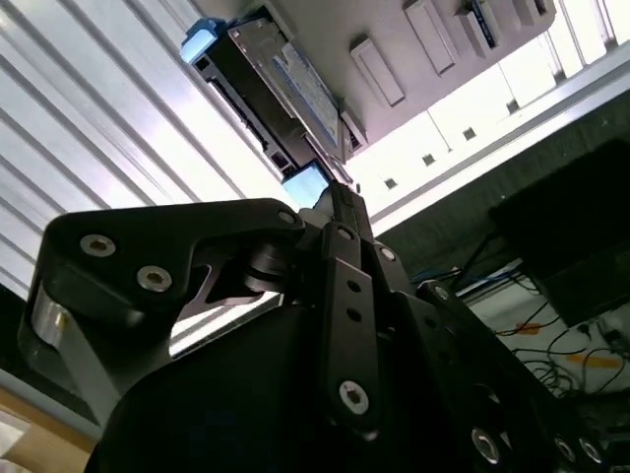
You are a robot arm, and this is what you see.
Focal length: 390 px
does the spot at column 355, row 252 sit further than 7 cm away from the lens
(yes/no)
yes
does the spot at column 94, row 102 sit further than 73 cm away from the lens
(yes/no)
no
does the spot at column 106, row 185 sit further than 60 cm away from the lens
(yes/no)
no
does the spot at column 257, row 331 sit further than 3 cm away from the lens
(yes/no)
yes
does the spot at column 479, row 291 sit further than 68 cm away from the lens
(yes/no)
yes
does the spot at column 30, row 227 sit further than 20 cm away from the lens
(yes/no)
yes
